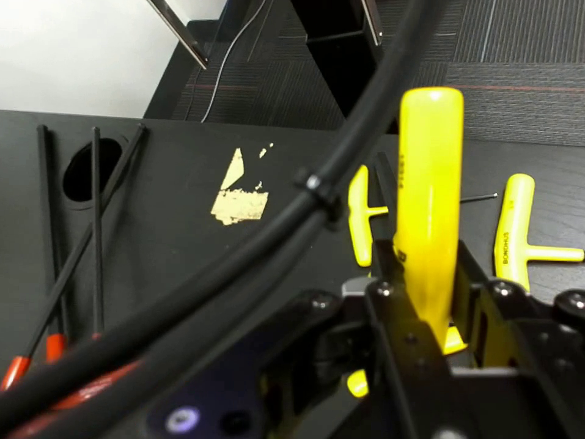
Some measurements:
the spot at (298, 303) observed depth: 12.0 centimeters.
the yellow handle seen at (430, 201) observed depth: 13.7 centimeters.
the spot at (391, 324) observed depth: 10.1 centimeters.
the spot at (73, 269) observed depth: 40.5 centimeters.
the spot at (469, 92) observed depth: 118.8 centimeters.
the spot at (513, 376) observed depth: 9.1 centimeters.
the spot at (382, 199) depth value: 33.0 centimeters.
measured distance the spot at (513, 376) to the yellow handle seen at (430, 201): 6.1 centimeters.
